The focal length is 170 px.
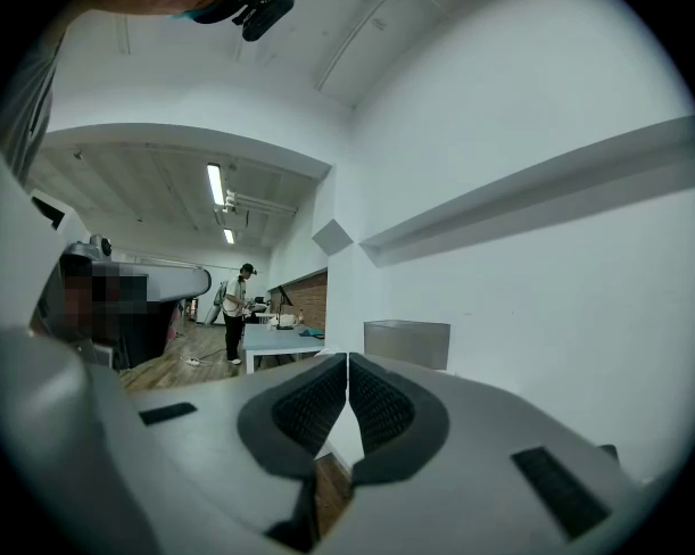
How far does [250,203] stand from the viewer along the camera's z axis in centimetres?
269.8

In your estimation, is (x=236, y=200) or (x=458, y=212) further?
(x=236, y=200)

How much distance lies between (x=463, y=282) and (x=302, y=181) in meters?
2.86

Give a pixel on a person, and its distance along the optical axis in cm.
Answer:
[233,311], 257.0 cm

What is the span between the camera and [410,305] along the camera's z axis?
2.912 ft

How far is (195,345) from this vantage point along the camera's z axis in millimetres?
2681

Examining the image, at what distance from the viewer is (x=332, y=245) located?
125.1 centimetres

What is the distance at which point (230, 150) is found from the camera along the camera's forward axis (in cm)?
91.7

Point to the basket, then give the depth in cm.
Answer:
[406, 342], 65.4 cm

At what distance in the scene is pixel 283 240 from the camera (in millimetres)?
3746

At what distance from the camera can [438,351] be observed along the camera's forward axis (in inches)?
25.07

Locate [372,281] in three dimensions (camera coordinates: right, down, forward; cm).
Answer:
(16.3, 2.6, 111.1)

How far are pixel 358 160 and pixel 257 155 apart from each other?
0.77 meters

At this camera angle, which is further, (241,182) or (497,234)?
(241,182)

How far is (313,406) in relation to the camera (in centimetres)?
7.6

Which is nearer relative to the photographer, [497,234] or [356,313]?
[497,234]

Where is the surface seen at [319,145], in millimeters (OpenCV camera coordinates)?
(-225, -1040, 1133)

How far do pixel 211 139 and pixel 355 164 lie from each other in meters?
1.08

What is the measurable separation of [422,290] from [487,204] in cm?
49.7
